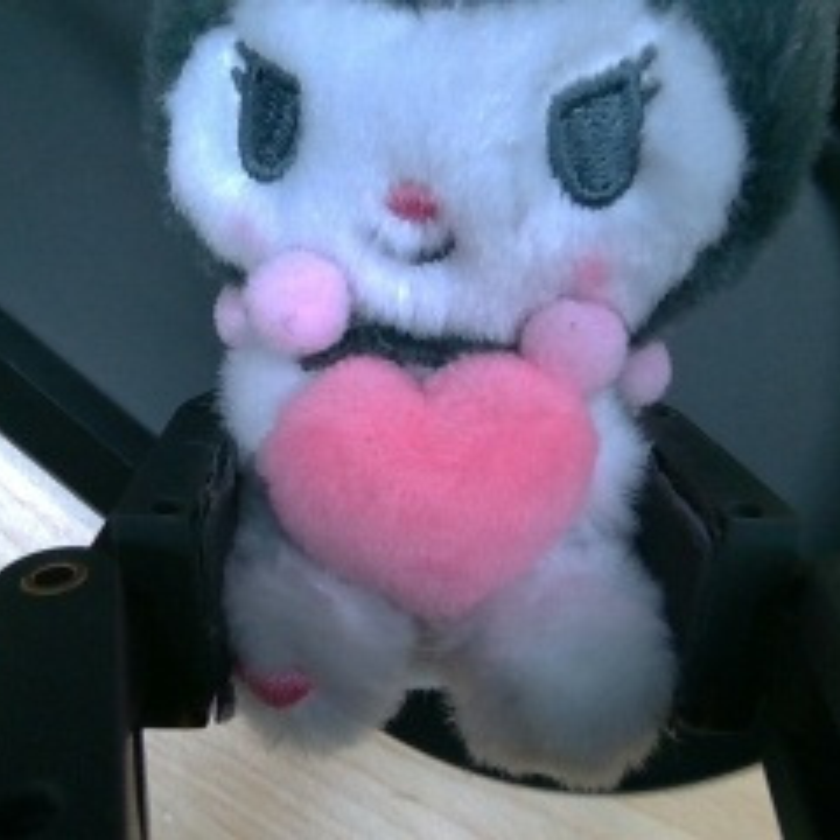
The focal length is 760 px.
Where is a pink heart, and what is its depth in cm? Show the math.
Pixel: (425, 474)
Edges: (307, 392), (553, 540)
Size in the image = √((553 - 307)² + (540 - 392)²) = 287 px
Physical size ≈ 2.4 cm
Distance = focal length × physical size / size in the image = 760 × 2.4 / 287 = 6.4 cm
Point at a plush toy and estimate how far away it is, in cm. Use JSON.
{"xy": [481, 173], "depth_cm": 6.1}
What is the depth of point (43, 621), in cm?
6.3
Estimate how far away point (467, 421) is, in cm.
6.2
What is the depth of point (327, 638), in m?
0.064
